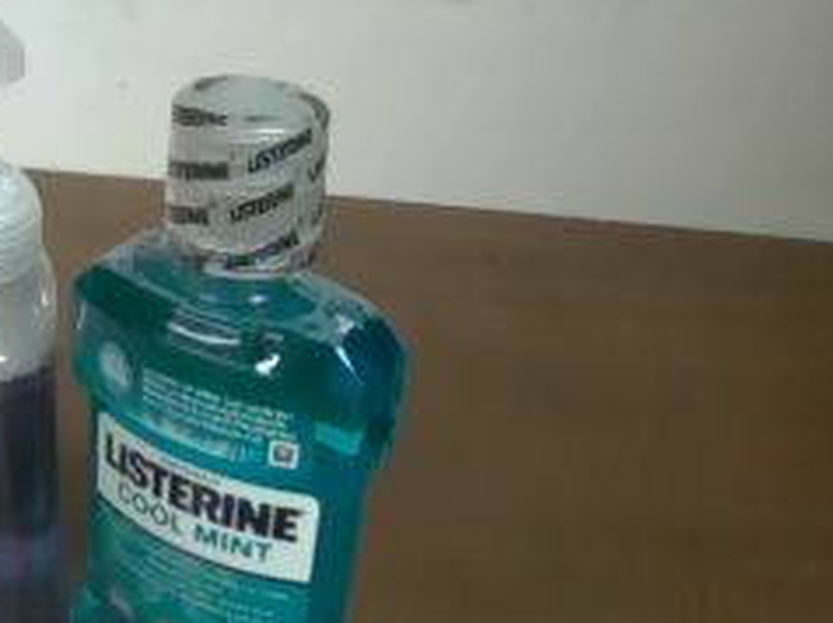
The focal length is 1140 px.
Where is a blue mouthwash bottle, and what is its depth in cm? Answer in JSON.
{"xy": [239, 365], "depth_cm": 22.9}
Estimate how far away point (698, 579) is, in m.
0.373
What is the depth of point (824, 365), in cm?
50.3
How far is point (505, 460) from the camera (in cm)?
42.1
